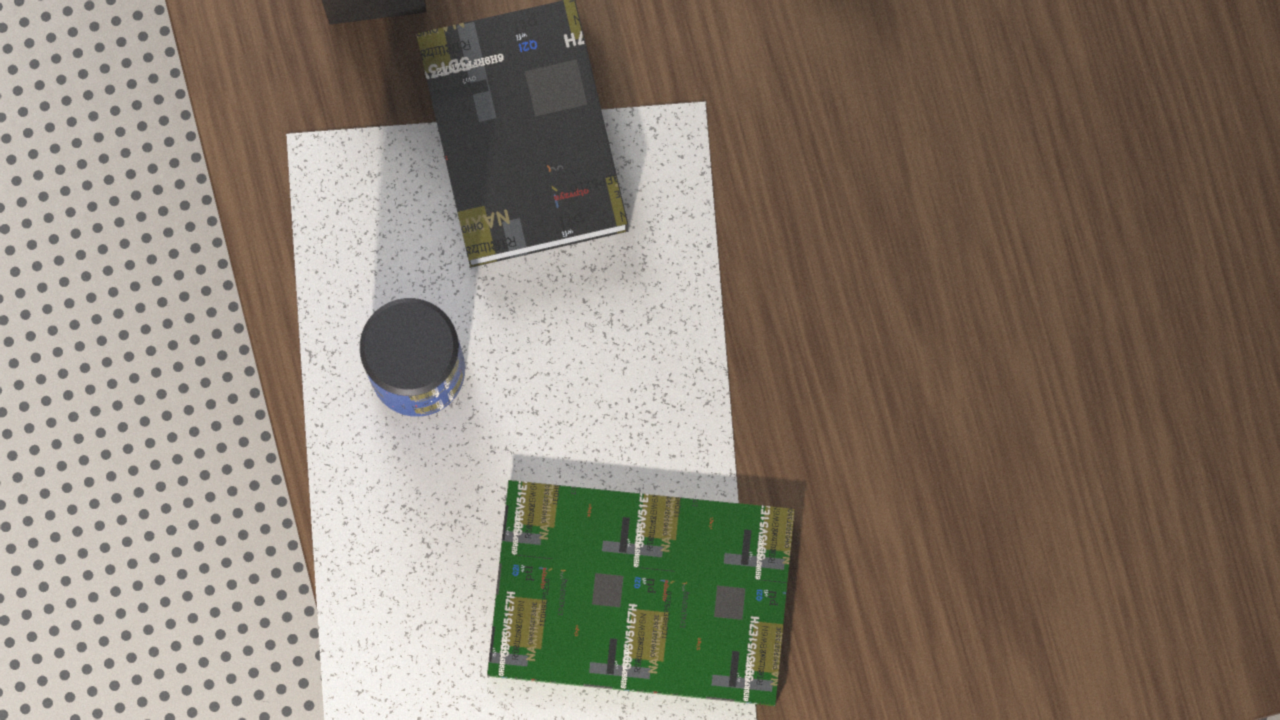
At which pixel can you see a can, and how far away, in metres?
[412,357], 2.947 metres

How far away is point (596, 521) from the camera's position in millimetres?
3025

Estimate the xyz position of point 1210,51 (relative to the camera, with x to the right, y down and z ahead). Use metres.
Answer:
(0.445, -0.241, 3.097)

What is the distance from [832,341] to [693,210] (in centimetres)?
14.8

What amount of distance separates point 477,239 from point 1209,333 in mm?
568

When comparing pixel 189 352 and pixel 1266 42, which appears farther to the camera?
pixel 189 352

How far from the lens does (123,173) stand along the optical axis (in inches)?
147.24

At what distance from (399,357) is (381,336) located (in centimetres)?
2.1

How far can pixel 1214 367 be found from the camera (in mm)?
3055

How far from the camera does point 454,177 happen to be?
305.2 cm

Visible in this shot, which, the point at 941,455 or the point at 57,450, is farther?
the point at 57,450

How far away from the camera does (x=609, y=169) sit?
305.2 cm

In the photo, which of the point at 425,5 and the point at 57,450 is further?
the point at 57,450

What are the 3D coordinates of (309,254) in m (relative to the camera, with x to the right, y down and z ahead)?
(-0.256, -0.082, 3.072)

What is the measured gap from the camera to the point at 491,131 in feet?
10.03

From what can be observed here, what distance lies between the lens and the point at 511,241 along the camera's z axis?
3043 mm

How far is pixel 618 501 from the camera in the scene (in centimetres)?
302.7

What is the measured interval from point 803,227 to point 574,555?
0.31 metres
